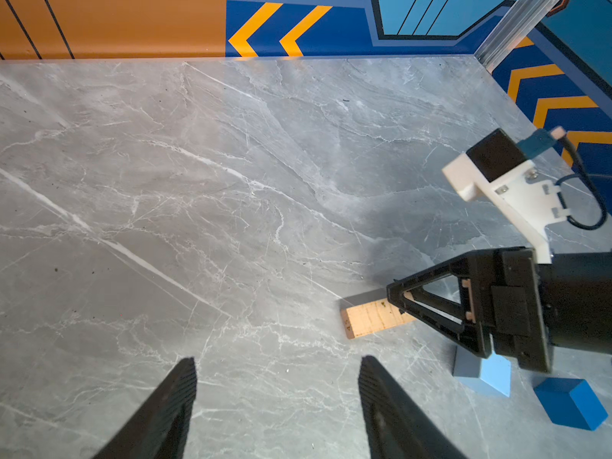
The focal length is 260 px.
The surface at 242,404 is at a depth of 0.20 meters.
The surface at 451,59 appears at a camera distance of 0.54 meters.
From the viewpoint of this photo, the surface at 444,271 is 0.21 meters away.
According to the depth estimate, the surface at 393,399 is 0.08 meters from the camera.
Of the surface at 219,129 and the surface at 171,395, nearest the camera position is the surface at 171,395.
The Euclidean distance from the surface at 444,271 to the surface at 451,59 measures 0.52 meters.
